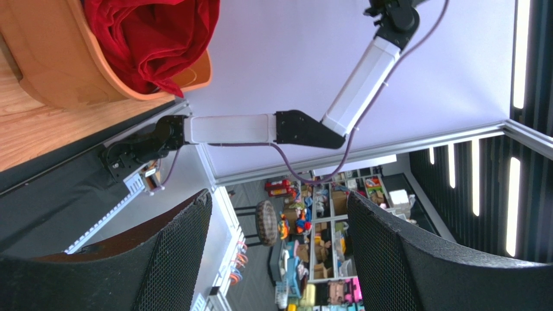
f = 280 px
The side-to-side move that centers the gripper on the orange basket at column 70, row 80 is 302 mm left.
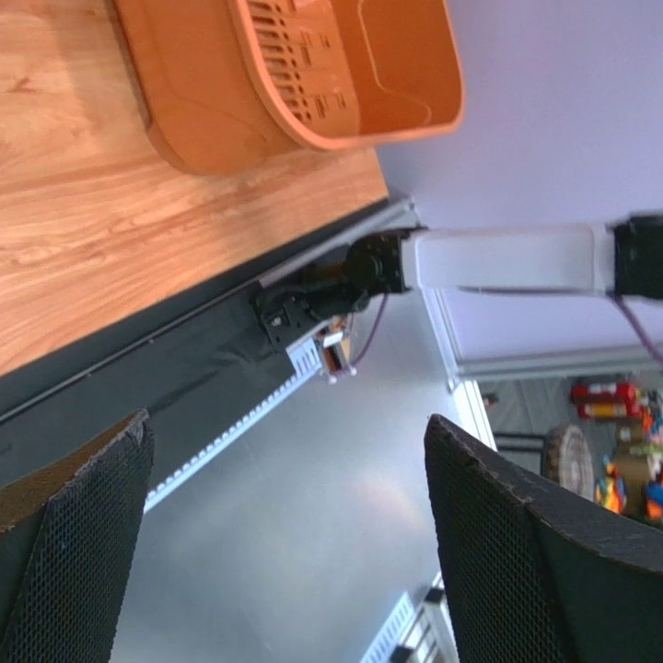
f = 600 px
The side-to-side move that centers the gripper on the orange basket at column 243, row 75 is 39 mm left.
